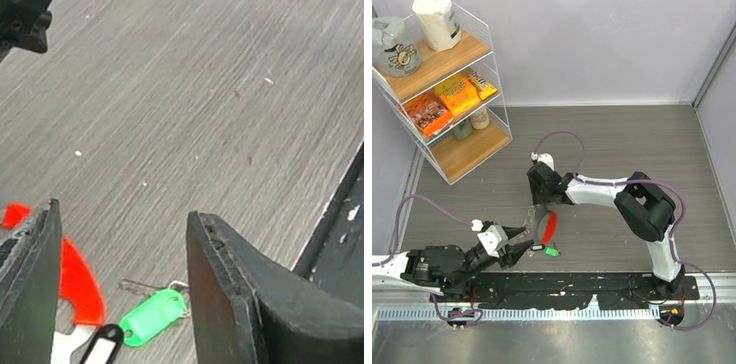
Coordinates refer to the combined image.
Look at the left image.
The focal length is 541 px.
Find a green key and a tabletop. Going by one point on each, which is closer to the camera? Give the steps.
Green key: pixel (151, 315), depth: about 35.5 cm
Tabletop: pixel (247, 35), depth: about 52.3 cm
Compare the depths: 35.5 < 52.3
Closer to the camera: green key
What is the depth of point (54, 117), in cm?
46.5
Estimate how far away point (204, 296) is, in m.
0.116
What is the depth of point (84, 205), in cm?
41.2
